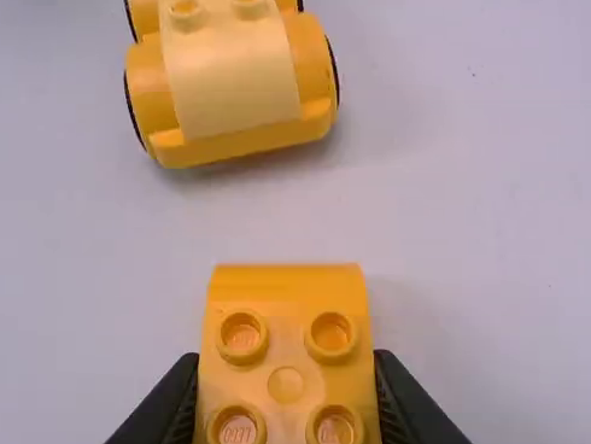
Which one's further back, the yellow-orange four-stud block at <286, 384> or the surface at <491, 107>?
The surface at <491, 107>.
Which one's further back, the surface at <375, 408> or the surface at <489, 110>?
The surface at <489, 110>.
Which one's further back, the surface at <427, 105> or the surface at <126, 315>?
The surface at <427, 105>.
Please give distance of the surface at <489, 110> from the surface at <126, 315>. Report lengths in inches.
About 5.0 inches.
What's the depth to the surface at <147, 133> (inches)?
About 5.0 inches.
